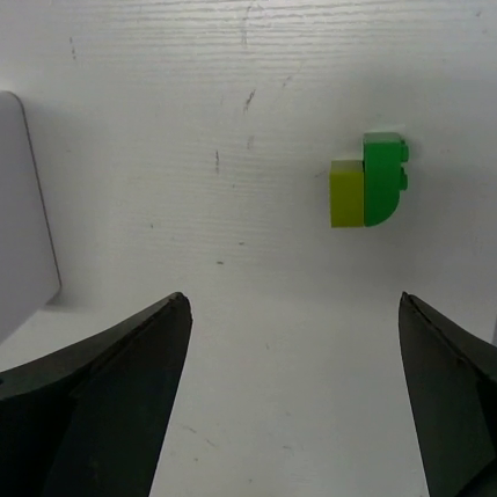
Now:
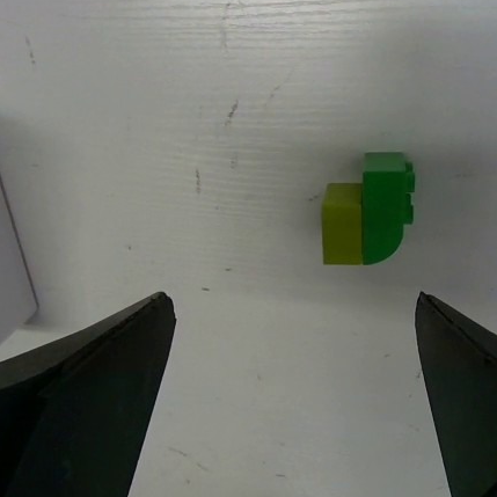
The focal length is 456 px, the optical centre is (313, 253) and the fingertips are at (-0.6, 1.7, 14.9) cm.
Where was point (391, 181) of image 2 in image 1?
[389, 151]
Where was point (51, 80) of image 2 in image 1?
[89, 74]
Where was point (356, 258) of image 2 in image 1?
[359, 221]
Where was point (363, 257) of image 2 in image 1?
[365, 220]
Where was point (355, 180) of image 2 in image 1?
[355, 157]
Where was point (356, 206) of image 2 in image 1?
[359, 173]
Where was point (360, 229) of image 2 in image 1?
[363, 194]
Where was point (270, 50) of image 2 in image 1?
[283, 46]
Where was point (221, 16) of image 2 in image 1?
[242, 17]
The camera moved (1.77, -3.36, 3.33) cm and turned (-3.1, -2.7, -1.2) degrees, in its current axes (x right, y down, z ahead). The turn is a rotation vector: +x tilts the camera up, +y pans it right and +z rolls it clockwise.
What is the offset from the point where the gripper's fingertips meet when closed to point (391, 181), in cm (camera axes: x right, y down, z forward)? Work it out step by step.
In image 1: (389, 151)
Lens distortion: small
Corrected for the turn = (389, 151) rotated by (3.1, 2.7, 1.2) degrees = (415, 126)
Disparity in y = 126 − 181 = -55 px
Pixels from centre = 126 − 253 = -127 px
Depth = (focal length × move down − pixels from centre × move ahead) ÷ disparity = (456 × (-3.36) − (-127) × 3.33) ÷ (-55) = (-1532.16 − (-422.91)) ÷ (-55) = -1109.25 ÷ (-55) = 20.2 cm
Right of the camera = (x − centre x) × depth ÷ focal length = (391 − 313) × 20.2 ÷ 456 = 3.5 cm
Down from the camera = (y − centre y) × depth ÷ focal length = (181 − 253) × 20.2 ÷ 456 = -3.2 cm
Offset = (right, down, depth) − fingertips = (3.5, -3.2, 20.2) − (-0.6, 1.7, 14.9) = (4.1, -4.9, 5.3) cm
Is that point where the fingertips would close? no
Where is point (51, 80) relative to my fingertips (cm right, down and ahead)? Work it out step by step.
In image 1: (89, 74)
Lens distortion: small
Corrected for the turn = (89, 74) rotated by (3.1, 2.7, 1.2) degrees = (114, 45)
Disparity in x = 114 − 51 = 63 px
Pixels from centre = 114 − 313 = -199 px
Depth = (focal length × move right − pixels from centre × move ahead) ÷ disparity = (456 × 1.77 − (-199) × 3.33) ÷ 63 = (807.12 − (-662.67)) ÷ 63 = 1469.79 ÷ 63 = 23.3 cm
Right of the camera ≈ -13.6 cm
Down from the camera ≈ -9.0 cm
Offset = (right, down, depth) − fingertips = (-13.6, -9.0, 23.3) − (-0.6, 1.7, 14.9) = (-13.0, -10.7, 8.4) cm
Is that point where the fingertips would close? no
